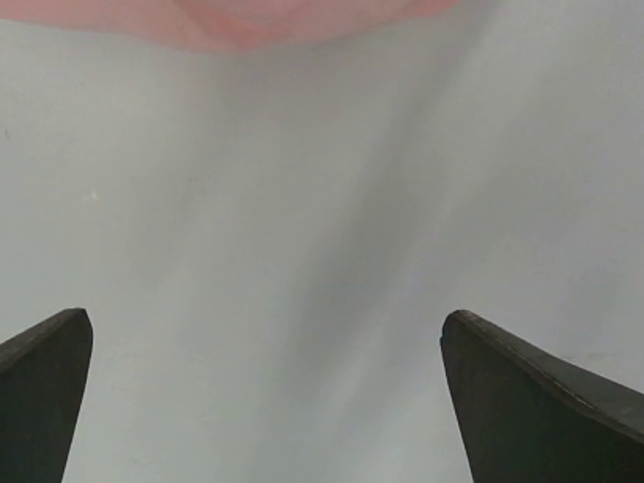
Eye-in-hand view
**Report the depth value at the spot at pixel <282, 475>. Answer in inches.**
I'd estimate 13.1 in.

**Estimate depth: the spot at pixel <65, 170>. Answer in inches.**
13.7 in from the camera.

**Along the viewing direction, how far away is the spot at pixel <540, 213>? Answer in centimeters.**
The camera is 33.2 cm from the spot at pixel <540, 213>.

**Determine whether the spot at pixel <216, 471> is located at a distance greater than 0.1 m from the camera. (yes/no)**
yes

